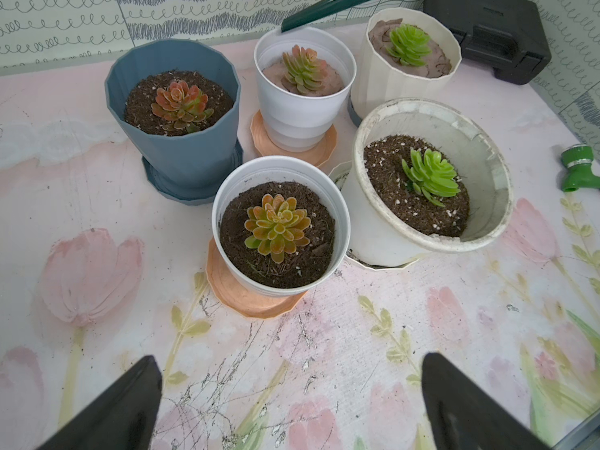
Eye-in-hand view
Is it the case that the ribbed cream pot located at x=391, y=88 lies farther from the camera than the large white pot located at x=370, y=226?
Yep.
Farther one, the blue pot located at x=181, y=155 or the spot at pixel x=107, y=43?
The spot at pixel x=107, y=43.
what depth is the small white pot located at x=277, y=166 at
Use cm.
Roughly 28.6 centimeters.
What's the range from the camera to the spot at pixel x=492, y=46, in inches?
Roughly 21.5 inches.
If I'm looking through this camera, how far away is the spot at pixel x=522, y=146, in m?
Roughly 0.519 meters.
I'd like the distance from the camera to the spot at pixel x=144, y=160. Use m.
Roughly 0.359 meters.
